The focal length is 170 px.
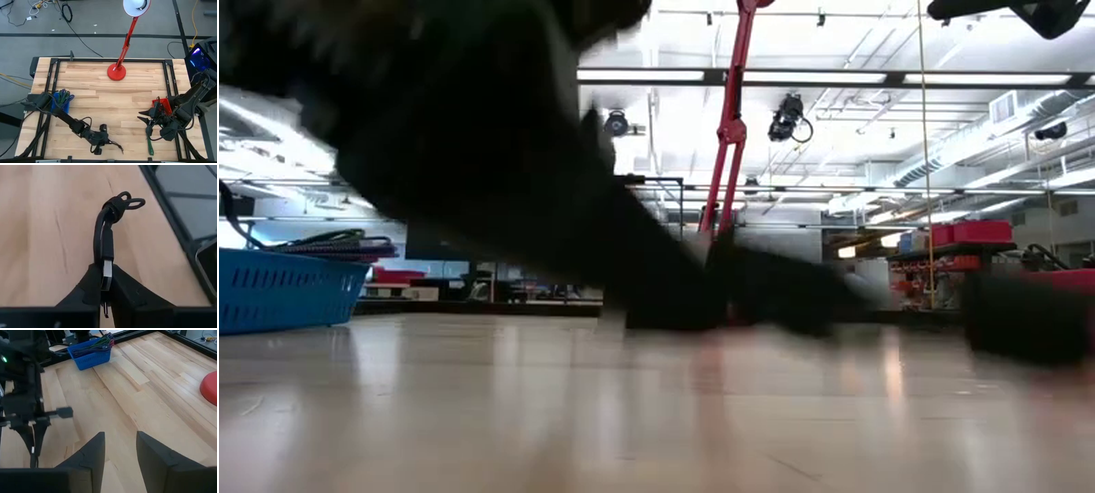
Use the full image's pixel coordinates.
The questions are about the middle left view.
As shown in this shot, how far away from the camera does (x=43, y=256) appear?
13.8cm

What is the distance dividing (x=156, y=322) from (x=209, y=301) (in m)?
0.137

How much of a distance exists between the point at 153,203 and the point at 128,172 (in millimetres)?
60

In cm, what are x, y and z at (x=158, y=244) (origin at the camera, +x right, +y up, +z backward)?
(5.0, 0.2, -18.0)

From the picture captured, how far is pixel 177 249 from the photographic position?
185 millimetres

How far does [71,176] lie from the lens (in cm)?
20.4

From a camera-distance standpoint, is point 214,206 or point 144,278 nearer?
point 144,278

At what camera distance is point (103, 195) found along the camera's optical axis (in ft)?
0.655

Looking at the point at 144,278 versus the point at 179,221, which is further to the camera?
the point at 179,221

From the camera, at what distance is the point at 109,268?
0.319ft

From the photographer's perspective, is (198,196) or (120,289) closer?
(120,289)

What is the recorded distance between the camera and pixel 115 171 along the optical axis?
234mm

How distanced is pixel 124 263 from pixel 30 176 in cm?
14.1

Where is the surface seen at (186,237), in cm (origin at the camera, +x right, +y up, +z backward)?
(8.4, 1.0, -19.6)

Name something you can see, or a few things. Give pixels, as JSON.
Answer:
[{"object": "black USB cable", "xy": [101, 237]}]

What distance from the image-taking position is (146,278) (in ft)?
0.508

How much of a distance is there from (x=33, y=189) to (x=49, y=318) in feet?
0.567

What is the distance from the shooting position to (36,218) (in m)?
0.156
